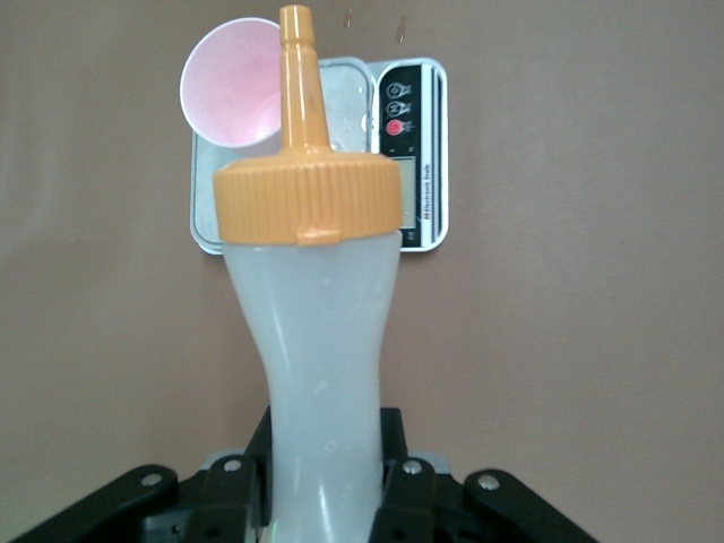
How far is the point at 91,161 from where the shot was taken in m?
0.410

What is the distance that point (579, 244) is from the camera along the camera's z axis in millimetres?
323

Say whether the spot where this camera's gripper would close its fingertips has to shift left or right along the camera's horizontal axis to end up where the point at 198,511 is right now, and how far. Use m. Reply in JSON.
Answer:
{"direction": "left", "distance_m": 0.025}

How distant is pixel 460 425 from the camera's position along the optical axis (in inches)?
13.05

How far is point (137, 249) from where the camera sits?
1.295 ft

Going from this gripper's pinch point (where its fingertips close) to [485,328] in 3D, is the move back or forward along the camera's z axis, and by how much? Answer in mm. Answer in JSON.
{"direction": "forward", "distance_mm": 168}

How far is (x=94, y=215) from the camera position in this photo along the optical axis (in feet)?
1.331

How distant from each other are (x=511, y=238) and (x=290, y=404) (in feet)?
0.855

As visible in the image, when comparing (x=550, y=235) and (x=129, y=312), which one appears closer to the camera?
(x=550, y=235)

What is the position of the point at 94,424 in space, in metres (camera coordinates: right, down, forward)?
(-0.246, 0.138, 0.394)

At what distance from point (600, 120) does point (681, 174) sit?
0.069m

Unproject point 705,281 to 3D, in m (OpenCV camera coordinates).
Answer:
(0.240, 0.005, 0.305)

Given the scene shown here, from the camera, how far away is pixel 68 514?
9.7cm

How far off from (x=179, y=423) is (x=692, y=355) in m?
0.404

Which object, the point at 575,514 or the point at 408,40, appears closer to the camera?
the point at 575,514

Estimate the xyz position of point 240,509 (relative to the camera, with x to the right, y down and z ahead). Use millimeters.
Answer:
(-27, 51, 93)

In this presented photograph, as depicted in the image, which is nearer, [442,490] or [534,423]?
[442,490]

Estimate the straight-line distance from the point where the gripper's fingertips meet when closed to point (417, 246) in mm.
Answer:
187

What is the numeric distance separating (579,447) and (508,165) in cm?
21.5

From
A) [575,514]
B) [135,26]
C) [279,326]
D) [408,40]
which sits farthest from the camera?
[135,26]

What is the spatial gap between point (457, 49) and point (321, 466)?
1.110ft

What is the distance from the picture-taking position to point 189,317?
0.381 m

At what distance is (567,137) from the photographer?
329 millimetres

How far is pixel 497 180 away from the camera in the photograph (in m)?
0.337

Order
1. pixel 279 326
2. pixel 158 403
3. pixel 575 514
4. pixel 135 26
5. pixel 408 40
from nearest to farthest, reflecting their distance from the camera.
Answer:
pixel 279 326 < pixel 575 514 < pixel 408 40 < pixel 158 403 < pixel 135 26

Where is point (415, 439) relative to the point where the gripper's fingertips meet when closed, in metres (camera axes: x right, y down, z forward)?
(0.050, 0.069, 0.174)

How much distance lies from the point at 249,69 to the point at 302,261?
0.223m
